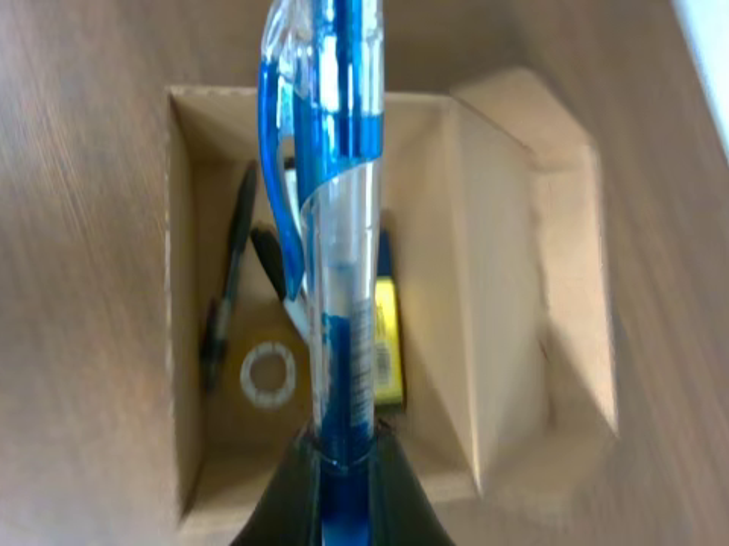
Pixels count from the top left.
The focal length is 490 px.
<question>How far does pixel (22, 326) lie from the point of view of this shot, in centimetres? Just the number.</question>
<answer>28.4</answer>
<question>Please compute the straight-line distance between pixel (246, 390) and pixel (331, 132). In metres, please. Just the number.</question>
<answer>0.258</answer>
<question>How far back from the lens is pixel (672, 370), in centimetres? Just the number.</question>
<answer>38.4</answer>
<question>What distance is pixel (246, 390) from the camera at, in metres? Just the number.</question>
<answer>0.298</answer>
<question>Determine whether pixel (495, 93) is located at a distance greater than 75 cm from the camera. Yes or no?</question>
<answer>no</answer>
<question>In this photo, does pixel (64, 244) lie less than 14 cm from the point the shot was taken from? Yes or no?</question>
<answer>no</answer>
